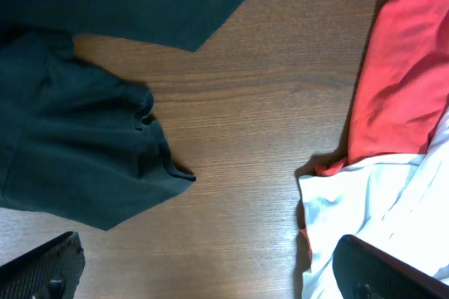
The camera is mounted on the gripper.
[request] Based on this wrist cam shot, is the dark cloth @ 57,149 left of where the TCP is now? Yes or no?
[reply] yes
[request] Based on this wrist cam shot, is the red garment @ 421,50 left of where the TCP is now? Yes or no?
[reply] no
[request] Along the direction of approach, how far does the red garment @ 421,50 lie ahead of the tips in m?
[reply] 0.203
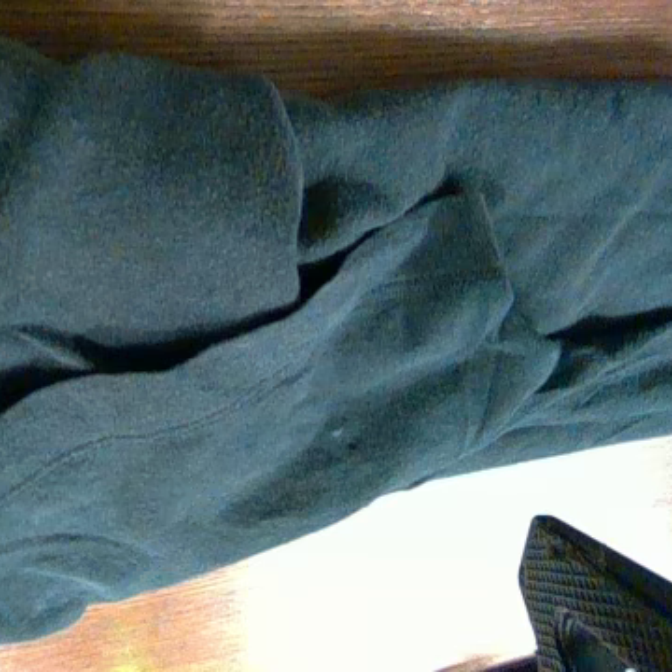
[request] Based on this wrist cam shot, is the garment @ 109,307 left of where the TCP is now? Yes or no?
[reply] yes
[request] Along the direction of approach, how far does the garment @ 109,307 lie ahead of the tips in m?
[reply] 0.068
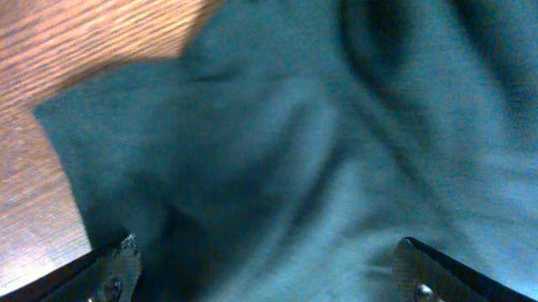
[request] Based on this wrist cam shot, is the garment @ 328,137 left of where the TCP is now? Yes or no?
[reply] no
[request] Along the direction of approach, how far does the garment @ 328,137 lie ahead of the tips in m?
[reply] 0.044
